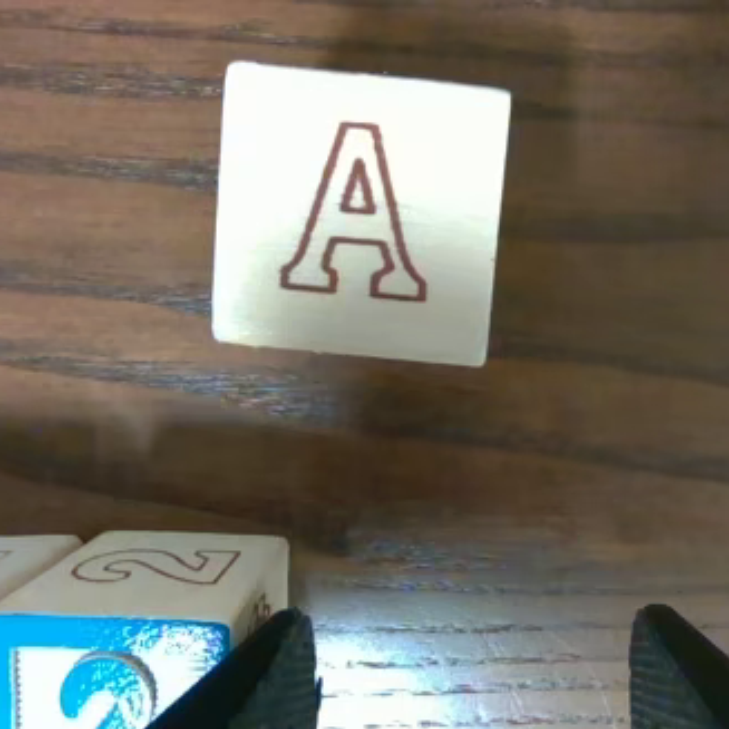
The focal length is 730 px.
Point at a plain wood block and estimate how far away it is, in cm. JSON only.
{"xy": [364, 154], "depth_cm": 7.5}
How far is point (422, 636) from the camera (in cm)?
11.4
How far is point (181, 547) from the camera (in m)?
0.104
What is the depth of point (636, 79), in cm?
10.3
